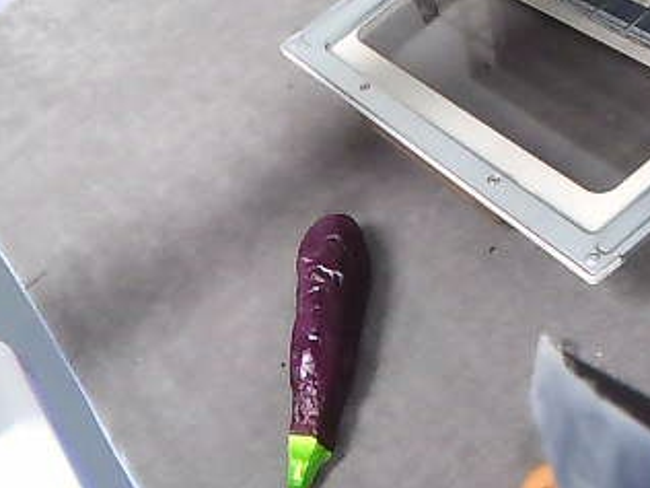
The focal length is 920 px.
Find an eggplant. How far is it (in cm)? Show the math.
Location: (326, 336)
Opposite edges: (313, 486), (338, 215)
Apparent size = sqrt((338 - 313)^2 + (486 - 215)^2) = 272 px
True size ≈ 16.0 cm
Distance from the camera = focal length * true size / apparent size = 920 * 16.0 / 272 = 54.1 cm
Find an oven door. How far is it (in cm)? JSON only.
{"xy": [542, 122], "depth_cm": 59.4}
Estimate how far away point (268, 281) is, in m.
0.60
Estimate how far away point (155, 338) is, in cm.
61.3
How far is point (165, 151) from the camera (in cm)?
71.3
